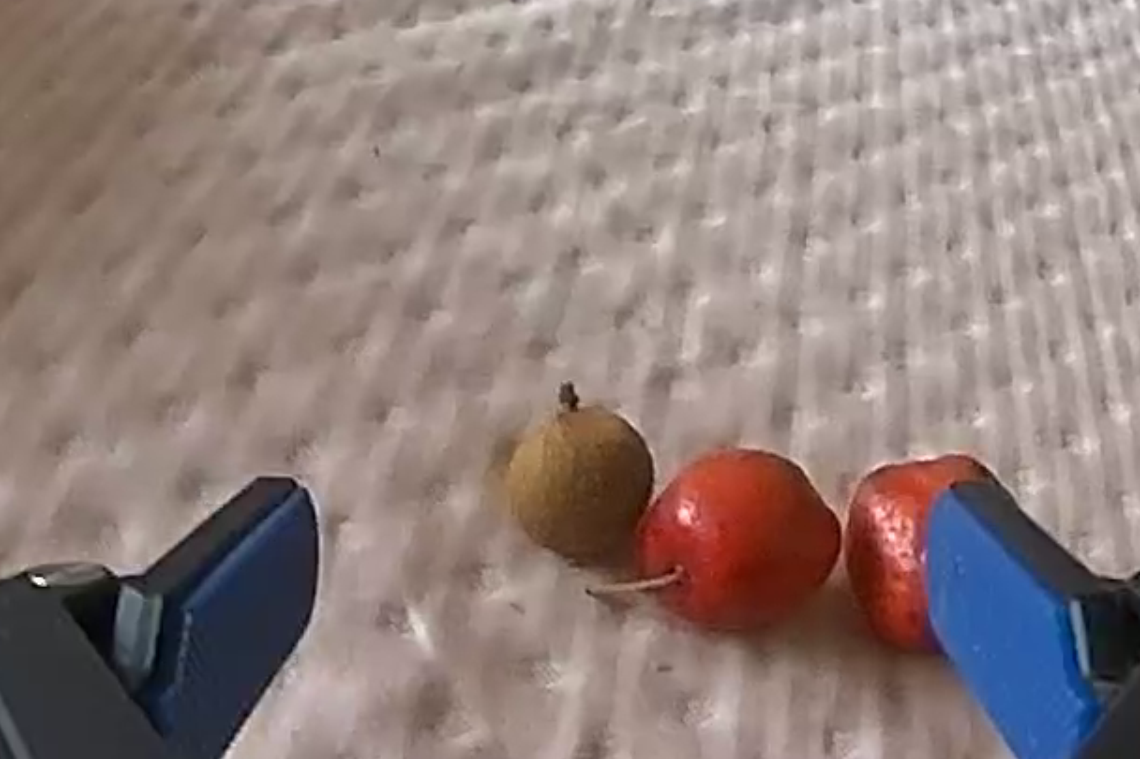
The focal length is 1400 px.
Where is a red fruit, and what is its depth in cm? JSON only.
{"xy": [739, 565], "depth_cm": 22.2}
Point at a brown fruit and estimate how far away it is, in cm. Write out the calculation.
Location: (576, 484)
Edge pixels: (540, 546), (619, 419)
Size in pixels = sqrt((619 - 540)**2 + (546 - 419)**2) = 150 px
Physical size ~ 2.6 cm
Distance from the camera = focal length * physical size / size in pixels = 1400 * 2.6 / 150 = 24.3 cm
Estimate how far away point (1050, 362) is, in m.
0.317
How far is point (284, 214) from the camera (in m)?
0.294
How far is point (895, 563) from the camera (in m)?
0.229
